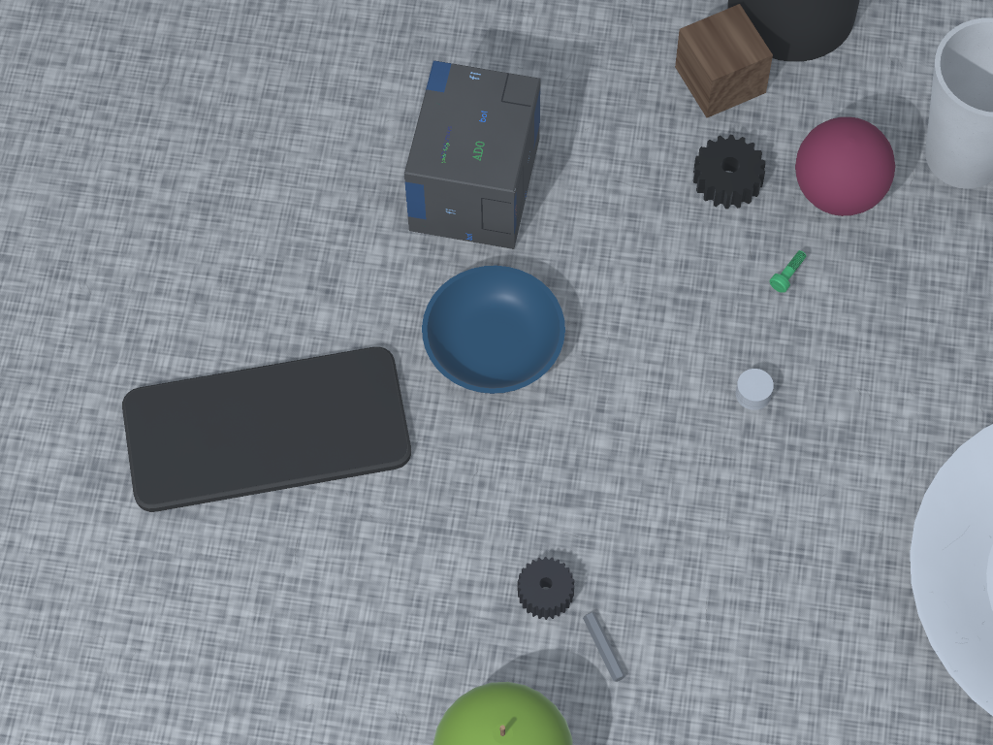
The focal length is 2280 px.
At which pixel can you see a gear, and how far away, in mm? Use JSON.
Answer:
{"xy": [725, 181], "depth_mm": 1318}

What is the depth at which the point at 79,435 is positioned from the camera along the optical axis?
1.27 meters

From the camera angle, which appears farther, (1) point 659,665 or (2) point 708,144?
(2) point 708,144

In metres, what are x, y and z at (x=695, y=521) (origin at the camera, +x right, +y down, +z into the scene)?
(0.109, 0.081, 1.242)

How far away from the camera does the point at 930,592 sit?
3.952 feet

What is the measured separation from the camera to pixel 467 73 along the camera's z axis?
4.239 ft

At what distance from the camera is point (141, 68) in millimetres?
1374

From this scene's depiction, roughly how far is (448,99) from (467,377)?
158 mm

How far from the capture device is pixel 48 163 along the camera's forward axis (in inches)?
52.97

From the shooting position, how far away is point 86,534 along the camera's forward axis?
1.24 m

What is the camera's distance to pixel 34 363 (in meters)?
1.29

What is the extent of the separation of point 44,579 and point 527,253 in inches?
12.98

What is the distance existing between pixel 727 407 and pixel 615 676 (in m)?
0.17

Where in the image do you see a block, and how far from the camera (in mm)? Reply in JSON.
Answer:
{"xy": [722, 60], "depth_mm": 1325}

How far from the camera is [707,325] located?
1.29 m

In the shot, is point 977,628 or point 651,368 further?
point 651,368

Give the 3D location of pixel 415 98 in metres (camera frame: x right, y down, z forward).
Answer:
(-0.048, -0.164, 1.363)

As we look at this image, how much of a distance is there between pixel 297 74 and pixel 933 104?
37.8 centimetres
